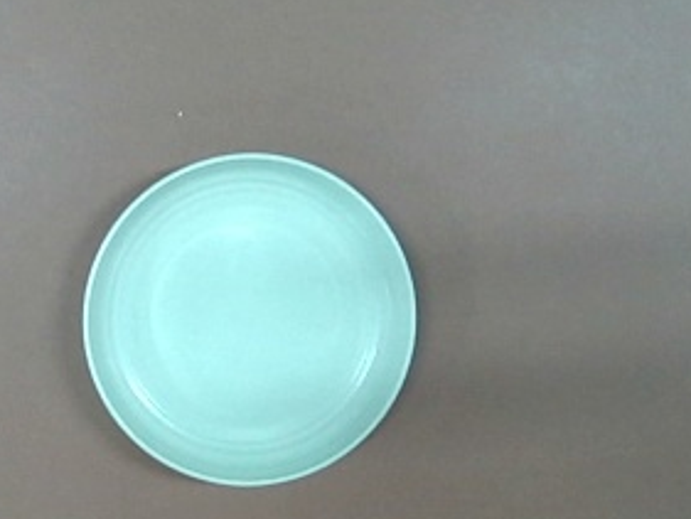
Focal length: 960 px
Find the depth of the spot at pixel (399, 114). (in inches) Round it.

21 inches

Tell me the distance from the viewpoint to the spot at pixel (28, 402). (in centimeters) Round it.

52 centimeters

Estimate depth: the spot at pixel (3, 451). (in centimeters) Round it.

52 centimeters

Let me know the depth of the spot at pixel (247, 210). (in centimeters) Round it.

53 centimeters

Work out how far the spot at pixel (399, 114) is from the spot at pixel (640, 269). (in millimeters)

160 millimeters

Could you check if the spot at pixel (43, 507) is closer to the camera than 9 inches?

no

